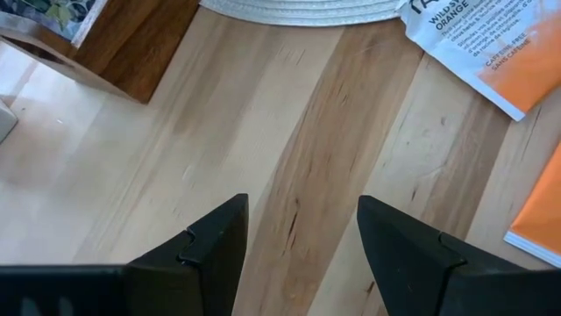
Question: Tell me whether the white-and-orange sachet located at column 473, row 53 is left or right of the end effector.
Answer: Looks like right.

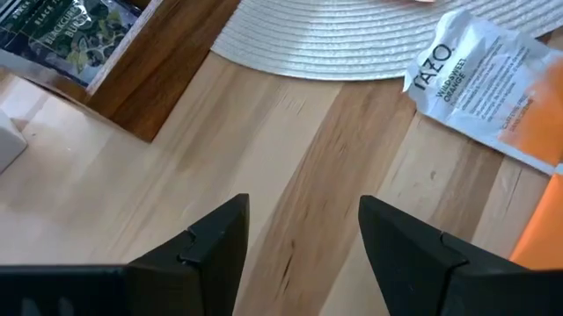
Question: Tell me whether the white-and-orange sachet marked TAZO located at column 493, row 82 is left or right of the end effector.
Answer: Looks like right.

